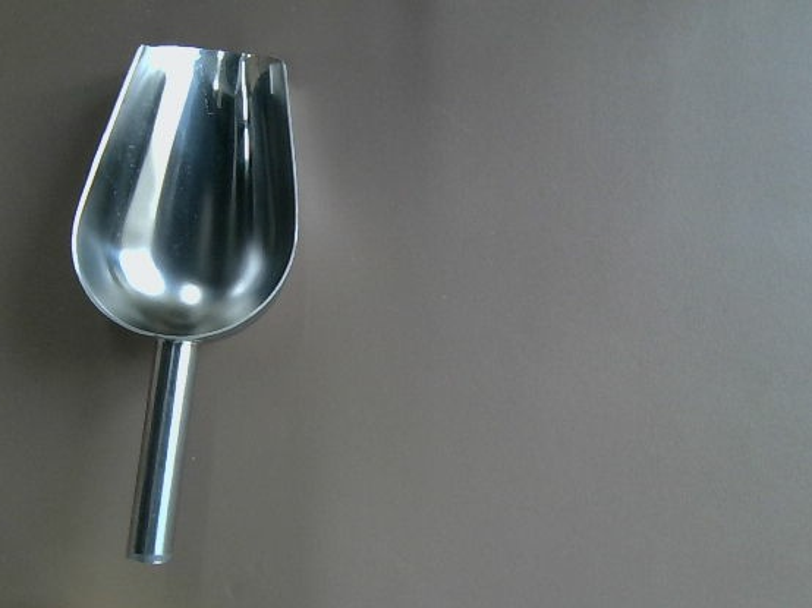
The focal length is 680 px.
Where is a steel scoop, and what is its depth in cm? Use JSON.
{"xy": [195, 205], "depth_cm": 31.1}
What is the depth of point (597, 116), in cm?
33.3
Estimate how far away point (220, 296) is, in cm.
30.4
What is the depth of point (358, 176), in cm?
33.4
